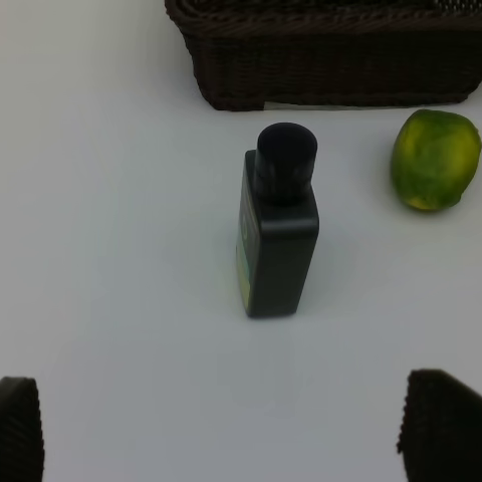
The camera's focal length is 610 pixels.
Prompt: Sweeping your eyes across this photo in one direction, from which side, right or left, should you start so that the green fruit at (435, 160) is seen before the pump bottle at (278, 241)?
Response: right

Prompt: If the arm is centered on the pump bottle at (278, 241) and needs to be centered on the green fruit at (435, 160), does it move left or right in the camera view?
Response: right

